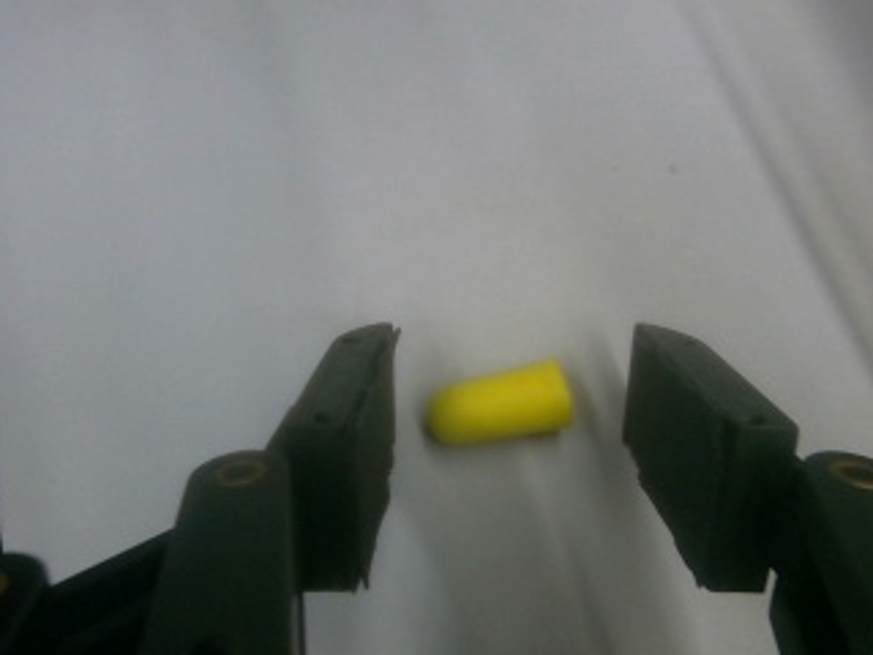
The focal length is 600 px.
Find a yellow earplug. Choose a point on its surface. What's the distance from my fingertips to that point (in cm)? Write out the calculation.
Where the fingertips would meet: at (504, 361), depth ≈ 11.2 cm
Yellow earplug: at (511, 402), depth ≈ 10.1 cm
Ahead = object depth − fingertip depth = 10.1 − 11.2 = -1.1 cm
Right of the fingertips ≈ 0.0 cm
Down from the fingertips ≈ 0.6 cm
Straight-line distance = √(ahead² + right² + down²) = √((-1.1)² + 0.0² + 0.6²) = 1.3 cm
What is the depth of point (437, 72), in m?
0.130
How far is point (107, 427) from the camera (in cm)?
11.1
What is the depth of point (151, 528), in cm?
10.7
